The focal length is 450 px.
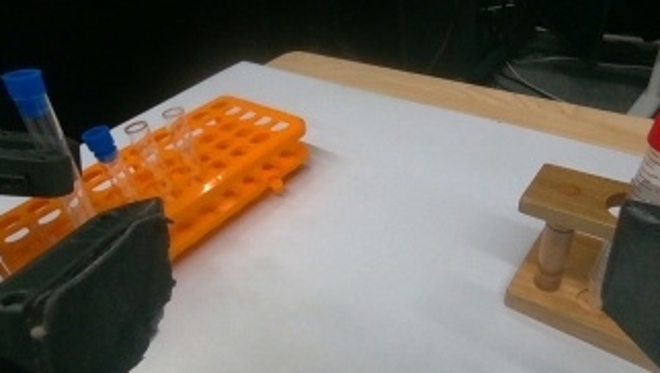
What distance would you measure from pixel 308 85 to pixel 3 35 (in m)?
0.70

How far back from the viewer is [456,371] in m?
0.24

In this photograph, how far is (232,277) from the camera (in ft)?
1.05

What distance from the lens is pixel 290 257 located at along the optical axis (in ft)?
1.08

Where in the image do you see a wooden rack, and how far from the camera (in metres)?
(564, 253), 0.231 metres

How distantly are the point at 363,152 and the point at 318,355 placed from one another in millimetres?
211

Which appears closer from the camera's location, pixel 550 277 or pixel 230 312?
pixel 550 277

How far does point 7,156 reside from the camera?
0.733ft

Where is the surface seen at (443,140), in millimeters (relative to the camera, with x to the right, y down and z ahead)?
(107, -43, 415)

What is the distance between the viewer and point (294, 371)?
0.836ft

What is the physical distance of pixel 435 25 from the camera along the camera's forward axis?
1.52 metres

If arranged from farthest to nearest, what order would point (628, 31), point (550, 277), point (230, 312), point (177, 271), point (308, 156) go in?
point (628, 31)
point (308, 156)
point (177, 271)
point (230, 312)
point (550, 277)

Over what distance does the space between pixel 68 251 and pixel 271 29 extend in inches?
62.23

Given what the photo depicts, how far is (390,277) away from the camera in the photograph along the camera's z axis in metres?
0.30

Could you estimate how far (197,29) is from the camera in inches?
50.51

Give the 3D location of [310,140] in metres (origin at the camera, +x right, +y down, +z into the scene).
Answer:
(-0.019, -0.047, 0.454)

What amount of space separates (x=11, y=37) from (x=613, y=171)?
104.2 cm

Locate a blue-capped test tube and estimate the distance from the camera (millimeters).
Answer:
(37, 113), 221 millimeters

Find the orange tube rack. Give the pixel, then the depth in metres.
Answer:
[203,162], 0.364 metres

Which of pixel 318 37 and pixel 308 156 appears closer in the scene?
pixel 308 156
